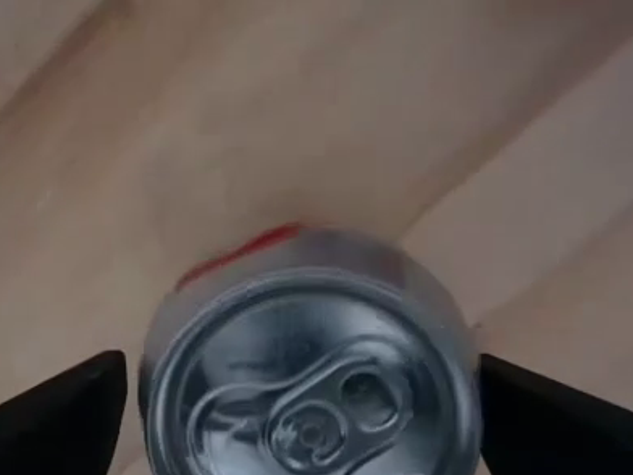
tool tip to the silver can, distance please
A rough figure will do. 2 cm.
